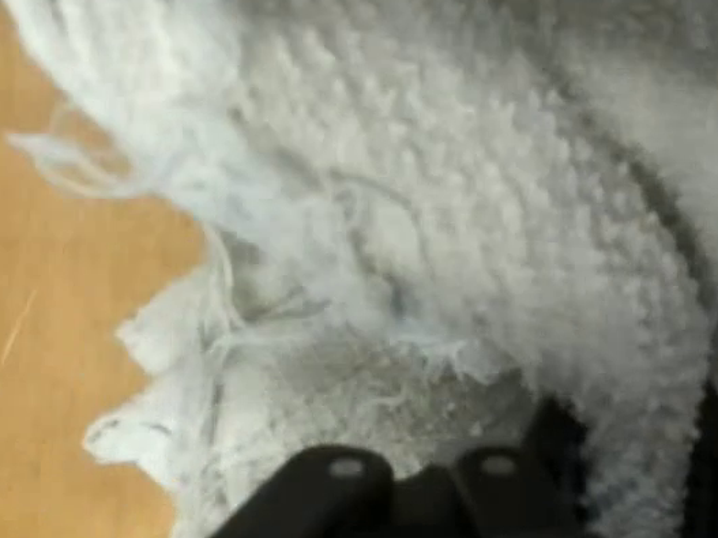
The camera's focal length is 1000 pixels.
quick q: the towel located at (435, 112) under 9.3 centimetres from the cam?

No

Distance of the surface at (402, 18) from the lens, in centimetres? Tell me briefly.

From where the picture was taken, the surface at (402, 18) is about 15.0 centimetres away.

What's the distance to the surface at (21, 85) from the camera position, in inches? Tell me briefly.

The surface at (21, 85) sits 12.5 inches from the camera.

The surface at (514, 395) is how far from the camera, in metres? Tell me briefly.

In camera coordinates, the surface at (514, 395) has a depth of 0.151 metres.

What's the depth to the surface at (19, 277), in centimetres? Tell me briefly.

The z-distance from the camera to the surface at (19, 277) is 33.6 centimetres.

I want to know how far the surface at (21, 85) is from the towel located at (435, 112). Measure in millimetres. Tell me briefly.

The distance from the surface at (21, 85) to the towel located at (435, 112) is 207 millimetres.

